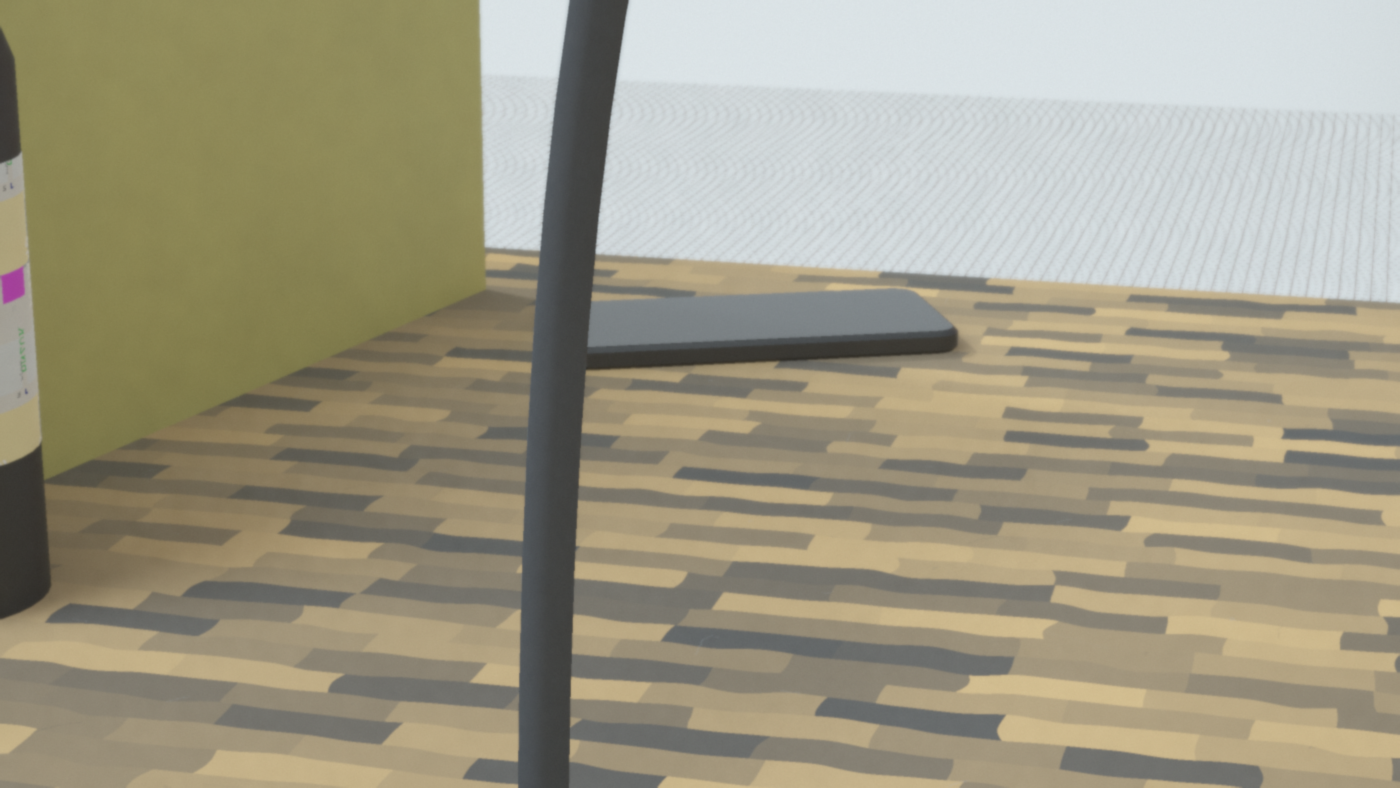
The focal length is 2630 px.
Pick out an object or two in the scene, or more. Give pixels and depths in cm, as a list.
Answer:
- phone [764, 328]: 91.6 cm

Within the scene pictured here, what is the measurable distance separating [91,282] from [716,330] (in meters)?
0.228

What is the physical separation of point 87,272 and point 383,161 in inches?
6.60

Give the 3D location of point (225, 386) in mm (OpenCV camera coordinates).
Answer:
(-154, -2, 855)

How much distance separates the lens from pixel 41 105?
0.754 m

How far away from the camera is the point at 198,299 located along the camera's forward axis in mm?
836

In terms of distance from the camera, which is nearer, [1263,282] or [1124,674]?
[1124,674]

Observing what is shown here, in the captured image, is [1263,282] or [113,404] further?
[1263,282]

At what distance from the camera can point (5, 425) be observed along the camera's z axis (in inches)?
25.79

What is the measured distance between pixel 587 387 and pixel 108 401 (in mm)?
161

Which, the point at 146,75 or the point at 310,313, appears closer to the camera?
the point at 146,75

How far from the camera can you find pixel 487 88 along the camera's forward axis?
212.19 inches

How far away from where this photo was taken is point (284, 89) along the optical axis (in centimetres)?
86.6

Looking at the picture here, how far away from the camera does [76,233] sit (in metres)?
0.776

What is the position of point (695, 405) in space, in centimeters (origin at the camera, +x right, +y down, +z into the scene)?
(-0.1, 0.4, 85.3)

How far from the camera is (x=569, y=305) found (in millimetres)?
394

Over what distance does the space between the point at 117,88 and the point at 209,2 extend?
5.3cm

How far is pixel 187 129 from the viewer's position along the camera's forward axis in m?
0.820
